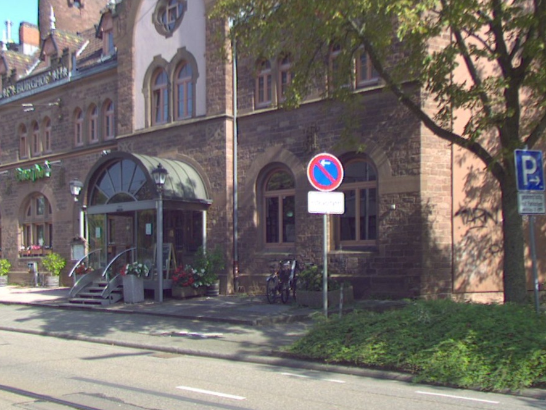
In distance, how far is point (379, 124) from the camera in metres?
16.0

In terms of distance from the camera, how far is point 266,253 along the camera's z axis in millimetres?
17960

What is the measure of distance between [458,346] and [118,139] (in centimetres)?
1591

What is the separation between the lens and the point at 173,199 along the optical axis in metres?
17.3

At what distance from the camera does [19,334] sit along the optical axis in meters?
13.7

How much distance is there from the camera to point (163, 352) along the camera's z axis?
35.4 feet

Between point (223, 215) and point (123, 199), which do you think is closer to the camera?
point (223, 215)

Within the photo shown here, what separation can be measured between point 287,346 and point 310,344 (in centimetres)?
119

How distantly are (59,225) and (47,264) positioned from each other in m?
1.61

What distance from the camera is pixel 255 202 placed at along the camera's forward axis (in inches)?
719

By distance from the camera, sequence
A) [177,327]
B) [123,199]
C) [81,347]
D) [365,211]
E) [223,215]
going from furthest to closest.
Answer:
[365,211] > [123,199] > [223,215] > [177,327] > [81,347]

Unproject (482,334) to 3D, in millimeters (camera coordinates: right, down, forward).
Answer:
(2700, 1636, 8153)

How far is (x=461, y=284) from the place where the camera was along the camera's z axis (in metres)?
15.5

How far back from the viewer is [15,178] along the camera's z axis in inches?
1015

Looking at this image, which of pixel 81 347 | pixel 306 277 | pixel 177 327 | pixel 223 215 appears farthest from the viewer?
pixel 223 215

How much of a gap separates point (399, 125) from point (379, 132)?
51cm

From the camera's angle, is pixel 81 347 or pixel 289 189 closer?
pixel 81 347

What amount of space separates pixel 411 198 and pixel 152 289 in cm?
740

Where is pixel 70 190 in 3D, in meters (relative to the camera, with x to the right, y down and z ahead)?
(-7.94, -0.56, 23.63)

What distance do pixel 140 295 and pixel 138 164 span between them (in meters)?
3.63

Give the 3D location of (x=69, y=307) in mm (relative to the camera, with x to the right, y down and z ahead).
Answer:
(-5706, 2763, 16654)

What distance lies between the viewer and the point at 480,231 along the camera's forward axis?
1590 centimetres

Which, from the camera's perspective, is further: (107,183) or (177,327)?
(107,183)
